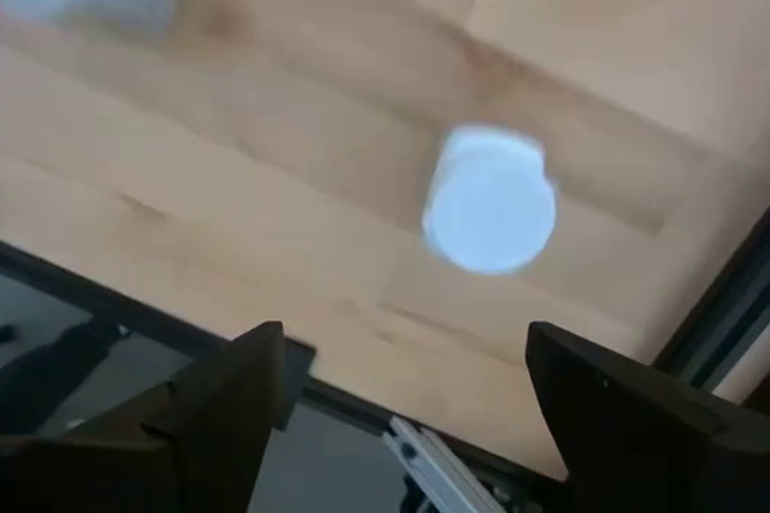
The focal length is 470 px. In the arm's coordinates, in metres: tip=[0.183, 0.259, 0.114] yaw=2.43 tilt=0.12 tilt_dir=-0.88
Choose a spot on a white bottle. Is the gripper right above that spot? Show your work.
White bottle: at (489, 208)
Where the gripper would land: (418, 212)
Error right in the picture ≈ 0.023 m
Error up in the picture ≈ 0.021 m
Picture right, in the arm's axes = (cos(yaw), sin(yaw)) = (cos(2.43), sin(2.43)) = (-0.757, 0.653)
Picture up, in the arm's axes = (-sin(yaw), cos(yaw)) = (-0.653, -0.757)
Move = error right × picture right + error up × picture up = 0.023 × (-0.757, 0.653) + 0.021 × (-0.653, -0.757) = (-0.031, -0.001) m
Target = tip + move = (0.183, 0.259) + (-0.031, -0.001) = (0.152, 0.258) m
Length of the move = √((-0.031)² + (-0.001)²) = 0.031 m
Lined up (within 0.02 m)? 0.031 ≥ 0.02, so no
